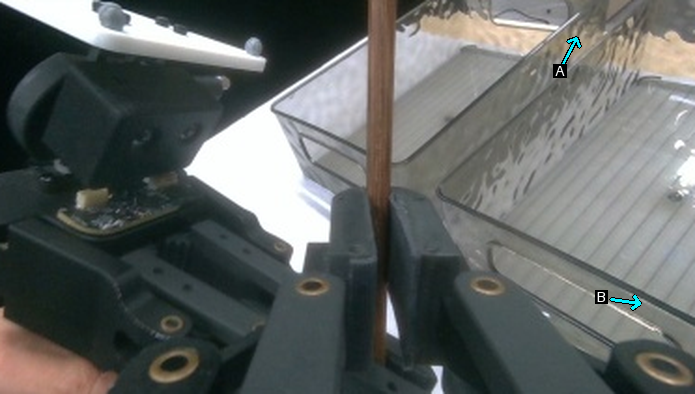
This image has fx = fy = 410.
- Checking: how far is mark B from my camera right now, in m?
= 0.152
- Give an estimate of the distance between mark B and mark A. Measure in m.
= 0.244
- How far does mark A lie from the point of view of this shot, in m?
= 0.318
